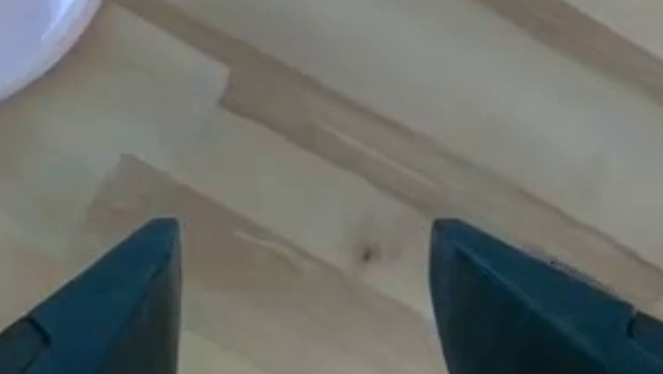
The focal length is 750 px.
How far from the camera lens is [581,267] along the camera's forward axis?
0.985ft

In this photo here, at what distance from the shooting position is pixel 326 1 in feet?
0.90

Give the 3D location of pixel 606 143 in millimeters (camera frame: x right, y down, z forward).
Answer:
(106, -18, 303)

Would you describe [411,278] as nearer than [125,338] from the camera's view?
No

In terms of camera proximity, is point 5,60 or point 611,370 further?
point 5,60

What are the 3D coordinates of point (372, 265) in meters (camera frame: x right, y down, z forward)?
(0.014, 0.028, 0.280)

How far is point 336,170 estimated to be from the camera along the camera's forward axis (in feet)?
0.91

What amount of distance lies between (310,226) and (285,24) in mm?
74

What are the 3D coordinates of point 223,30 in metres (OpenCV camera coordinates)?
(-0.039, -0.057, 0.266)

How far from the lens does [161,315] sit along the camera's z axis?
0.297ft

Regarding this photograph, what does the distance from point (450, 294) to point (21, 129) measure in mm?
195

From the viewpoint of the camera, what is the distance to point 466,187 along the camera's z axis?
28.9cm

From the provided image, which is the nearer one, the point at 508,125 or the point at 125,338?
the point at 125,338

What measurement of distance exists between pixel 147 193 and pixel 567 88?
16.6 centimetres

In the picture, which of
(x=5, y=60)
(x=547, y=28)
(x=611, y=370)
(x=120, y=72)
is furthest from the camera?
(x=547, y=28)

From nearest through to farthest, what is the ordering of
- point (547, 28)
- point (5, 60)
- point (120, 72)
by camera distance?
point (5, 60) → point (120, 72) → point (547, 28)

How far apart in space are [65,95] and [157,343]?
0.607 feet

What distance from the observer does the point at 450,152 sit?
0.943 ft

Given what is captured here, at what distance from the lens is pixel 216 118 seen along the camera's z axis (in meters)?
0.27

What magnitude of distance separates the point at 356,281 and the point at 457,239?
0.18 meters

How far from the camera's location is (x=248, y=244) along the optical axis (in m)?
0.27

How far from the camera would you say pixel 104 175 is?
0.26 meters

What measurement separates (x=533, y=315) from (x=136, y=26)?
212mm
